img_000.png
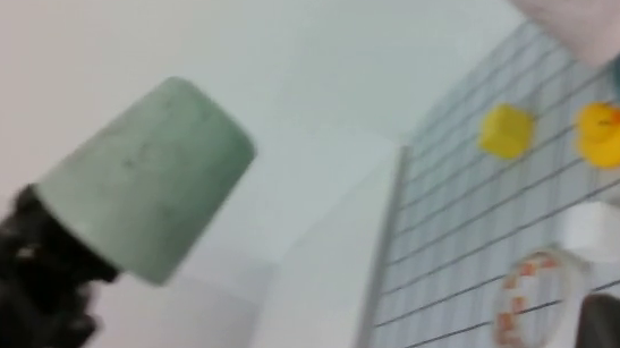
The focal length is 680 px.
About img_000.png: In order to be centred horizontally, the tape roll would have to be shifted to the left.
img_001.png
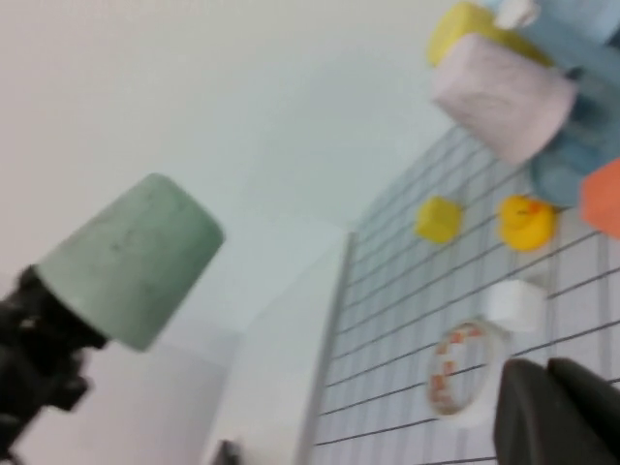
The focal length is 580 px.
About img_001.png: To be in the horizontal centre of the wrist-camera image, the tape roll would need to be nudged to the left.
